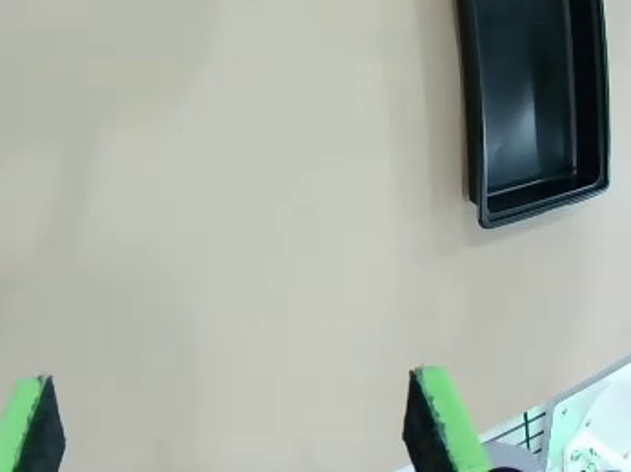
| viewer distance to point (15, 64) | 31 cm |
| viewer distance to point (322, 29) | 39 cm |
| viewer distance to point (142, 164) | 36 cm |
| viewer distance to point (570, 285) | 55 cm |
